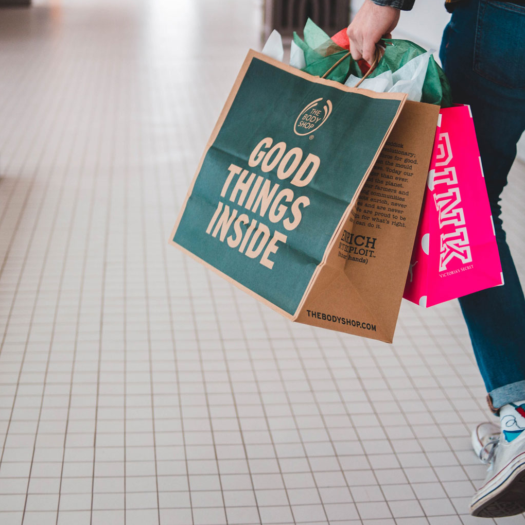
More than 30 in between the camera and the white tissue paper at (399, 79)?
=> yes
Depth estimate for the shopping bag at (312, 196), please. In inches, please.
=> 61.8 in.
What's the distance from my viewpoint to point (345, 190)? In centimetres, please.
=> 153.6 cm or so.
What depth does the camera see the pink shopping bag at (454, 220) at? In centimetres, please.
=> I'd estimate 154.1 cm.
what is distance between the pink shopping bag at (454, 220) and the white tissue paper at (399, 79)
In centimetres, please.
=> About 21.7 cm, straight-line.
